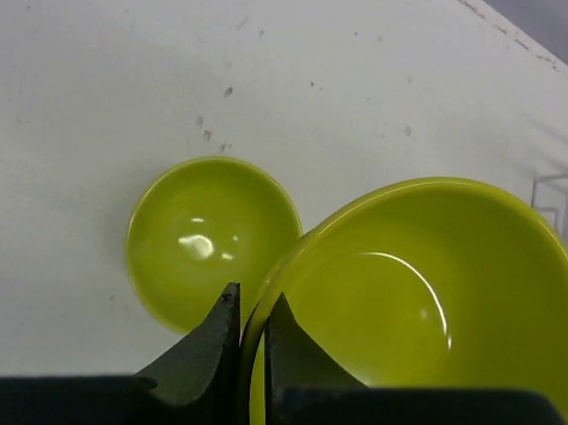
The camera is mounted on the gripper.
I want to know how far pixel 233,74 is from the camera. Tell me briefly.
Close to 35.4 centimetres.
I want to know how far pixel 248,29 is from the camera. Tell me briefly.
Close to 36.1 centimetres.
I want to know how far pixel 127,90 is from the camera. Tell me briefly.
Close to 32.1 centimetres.
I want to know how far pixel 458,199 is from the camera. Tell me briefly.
Close to 14.5 centimetres.
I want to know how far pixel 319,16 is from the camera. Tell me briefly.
Close to 38.9 centimetres.
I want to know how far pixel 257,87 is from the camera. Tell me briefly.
Close to 36.1 centimetres.
